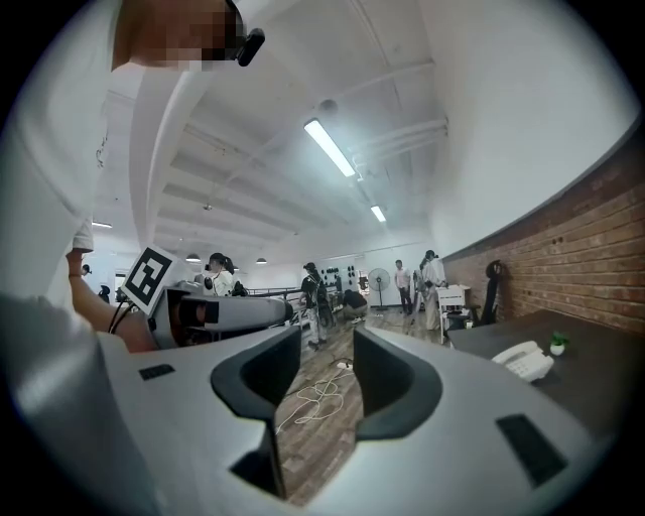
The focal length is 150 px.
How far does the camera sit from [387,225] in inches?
201.47

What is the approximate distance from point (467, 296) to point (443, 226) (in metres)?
1.569

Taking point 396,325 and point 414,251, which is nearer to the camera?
point 396,325

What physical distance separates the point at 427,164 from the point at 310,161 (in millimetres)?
2238

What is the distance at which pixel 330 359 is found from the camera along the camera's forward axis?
2.066 meters

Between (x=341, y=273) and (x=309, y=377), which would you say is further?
(x=341, y=273)

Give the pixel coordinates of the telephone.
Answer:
(527, 360)

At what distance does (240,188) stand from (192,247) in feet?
12.366

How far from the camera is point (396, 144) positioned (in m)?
1.602

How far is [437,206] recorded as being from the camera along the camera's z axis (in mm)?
2949

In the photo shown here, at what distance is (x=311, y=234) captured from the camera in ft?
18.331

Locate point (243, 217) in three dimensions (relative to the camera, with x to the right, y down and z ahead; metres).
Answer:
(-2.474, -1.063, 4.093)

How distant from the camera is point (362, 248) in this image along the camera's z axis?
5355mm

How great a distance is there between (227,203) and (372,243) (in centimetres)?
472.0

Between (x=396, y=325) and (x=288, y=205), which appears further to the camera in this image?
(x=288, y=205)

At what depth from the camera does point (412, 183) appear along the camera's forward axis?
3.018 metres

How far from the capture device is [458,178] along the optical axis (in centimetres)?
152.8

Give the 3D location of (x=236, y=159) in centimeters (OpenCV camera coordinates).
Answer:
(-164.7, -169.3, 226.1)
